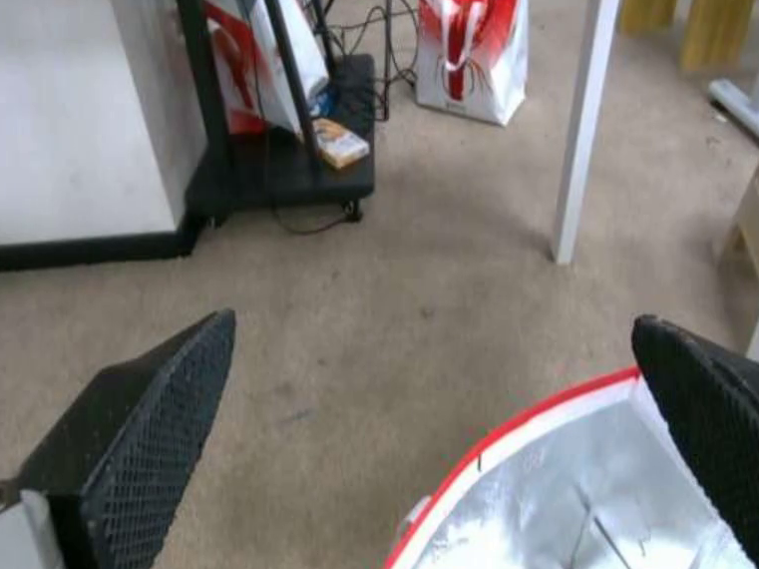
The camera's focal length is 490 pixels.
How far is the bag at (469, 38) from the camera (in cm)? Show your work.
Physical size: about 30.5 cm
Edges: (419, 37), (527, 41)
Size in the image = sqrt((527 - 419)^2 + (41 - 37)^2) = 108 px
Depth = focal length * physical size / size in the image = 490 * 30.5 / 108 = 138.4 cm
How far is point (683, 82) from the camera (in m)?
1.562
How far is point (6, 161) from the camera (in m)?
0.923
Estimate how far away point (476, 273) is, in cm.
97.8
